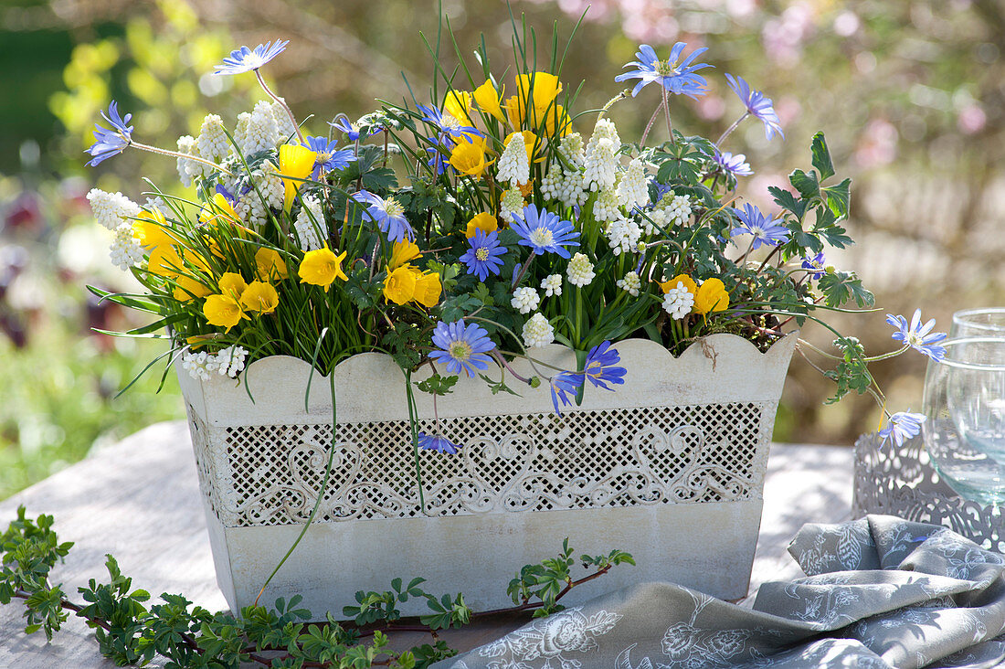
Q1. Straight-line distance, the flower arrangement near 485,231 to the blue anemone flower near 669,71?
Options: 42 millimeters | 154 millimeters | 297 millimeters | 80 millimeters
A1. 154 millimeters

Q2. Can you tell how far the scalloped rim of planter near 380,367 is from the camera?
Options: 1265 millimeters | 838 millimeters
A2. 838 millimeters

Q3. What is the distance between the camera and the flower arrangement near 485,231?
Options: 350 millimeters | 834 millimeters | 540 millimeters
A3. 834 millimeters

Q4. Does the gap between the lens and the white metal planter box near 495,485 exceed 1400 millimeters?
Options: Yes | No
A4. No

